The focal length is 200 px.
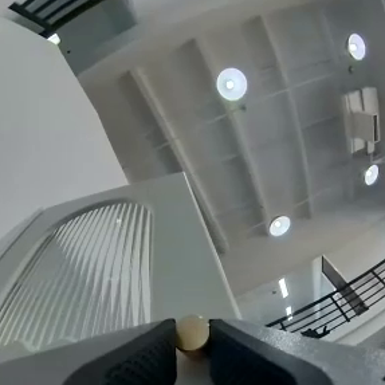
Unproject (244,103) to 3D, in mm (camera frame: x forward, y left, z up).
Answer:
(4319, -1144, 1976)

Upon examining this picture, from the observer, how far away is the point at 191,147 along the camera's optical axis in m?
4.609

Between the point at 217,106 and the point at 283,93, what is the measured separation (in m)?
1.561

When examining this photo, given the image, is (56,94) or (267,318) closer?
(56,94)

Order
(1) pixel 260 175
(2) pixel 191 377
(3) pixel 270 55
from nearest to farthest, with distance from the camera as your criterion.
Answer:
(2) pixel 191 377 < (3) pixel 270 55 < (1) pixel 260 175

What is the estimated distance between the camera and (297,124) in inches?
179.37

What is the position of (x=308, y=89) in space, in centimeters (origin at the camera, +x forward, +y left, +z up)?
(422.4, -266.7, 248.7)

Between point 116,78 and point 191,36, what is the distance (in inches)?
67.14

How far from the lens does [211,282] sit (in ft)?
0.435

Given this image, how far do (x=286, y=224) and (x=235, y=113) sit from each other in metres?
2.788

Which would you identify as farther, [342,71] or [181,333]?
[342,71]

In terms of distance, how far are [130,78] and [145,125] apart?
3.391 ft

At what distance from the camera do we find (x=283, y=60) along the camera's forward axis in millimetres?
3976

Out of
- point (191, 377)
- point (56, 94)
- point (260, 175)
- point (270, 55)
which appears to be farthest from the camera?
point (260, 175)

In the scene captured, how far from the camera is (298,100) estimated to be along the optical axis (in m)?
4.322

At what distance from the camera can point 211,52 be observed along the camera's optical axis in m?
3.871

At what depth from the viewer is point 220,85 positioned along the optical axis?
336.3cm

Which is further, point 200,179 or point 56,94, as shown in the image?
point 200,179

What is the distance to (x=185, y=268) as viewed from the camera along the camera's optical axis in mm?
144

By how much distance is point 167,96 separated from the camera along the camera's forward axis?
4145 millimetres

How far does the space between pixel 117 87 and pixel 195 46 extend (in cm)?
180.6

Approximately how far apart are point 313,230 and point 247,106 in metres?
3.973

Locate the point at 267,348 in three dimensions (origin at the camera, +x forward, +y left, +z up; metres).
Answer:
(0.062, -0.030, -0.060)
